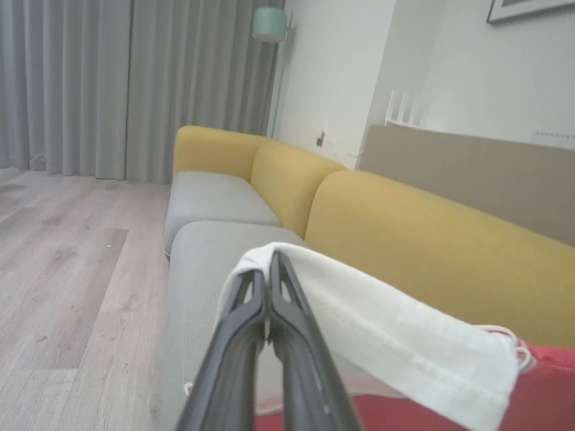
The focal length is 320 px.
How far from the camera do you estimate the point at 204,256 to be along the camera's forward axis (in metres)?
1.034

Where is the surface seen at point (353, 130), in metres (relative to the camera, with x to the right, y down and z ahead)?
(0.361, -0.463, 1.813)

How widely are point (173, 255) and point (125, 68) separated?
2581 millimetres

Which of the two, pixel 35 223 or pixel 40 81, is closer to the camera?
pixel 35 223

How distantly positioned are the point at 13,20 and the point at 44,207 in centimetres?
179.5

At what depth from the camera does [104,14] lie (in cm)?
275.0

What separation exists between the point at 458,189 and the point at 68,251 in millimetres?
1820

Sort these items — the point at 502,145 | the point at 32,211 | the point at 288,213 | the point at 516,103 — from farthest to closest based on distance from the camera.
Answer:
the point at 32,211 → the point at 288,213 → the point at 516,103 → the point at 502,145

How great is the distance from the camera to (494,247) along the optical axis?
0.706m

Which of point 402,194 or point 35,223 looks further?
point 35,223

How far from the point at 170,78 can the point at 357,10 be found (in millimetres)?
1952

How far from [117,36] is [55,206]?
5.591 feet

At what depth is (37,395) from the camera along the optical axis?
792mm

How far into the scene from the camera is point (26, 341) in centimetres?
96.0

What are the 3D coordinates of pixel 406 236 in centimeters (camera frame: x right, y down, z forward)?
(33.2, 5.9, 91.9)

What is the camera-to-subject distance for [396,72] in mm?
1646

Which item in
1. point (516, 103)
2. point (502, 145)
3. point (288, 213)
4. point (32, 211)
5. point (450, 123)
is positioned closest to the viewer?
point (502, 145)

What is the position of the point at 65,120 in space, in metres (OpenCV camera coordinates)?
(-2.069, -0.894, 2.852)

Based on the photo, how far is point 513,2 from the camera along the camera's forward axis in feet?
3.934

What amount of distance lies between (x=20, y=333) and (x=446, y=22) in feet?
7.071

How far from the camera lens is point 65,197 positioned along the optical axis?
2.354 metres

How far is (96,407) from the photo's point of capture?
0.804 metres

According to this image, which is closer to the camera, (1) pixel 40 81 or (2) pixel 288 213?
(2) pixel 288 213
